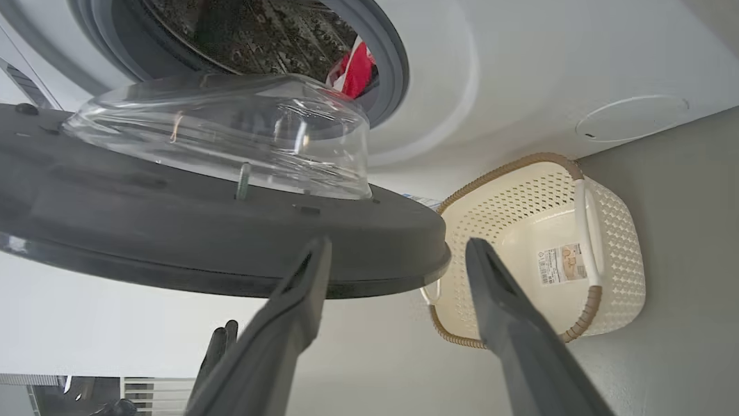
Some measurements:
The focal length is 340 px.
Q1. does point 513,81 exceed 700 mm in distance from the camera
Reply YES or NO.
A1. NO

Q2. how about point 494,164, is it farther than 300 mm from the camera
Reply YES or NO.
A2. YES

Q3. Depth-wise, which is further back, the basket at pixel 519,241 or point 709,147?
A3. the basket at pixel 519,241

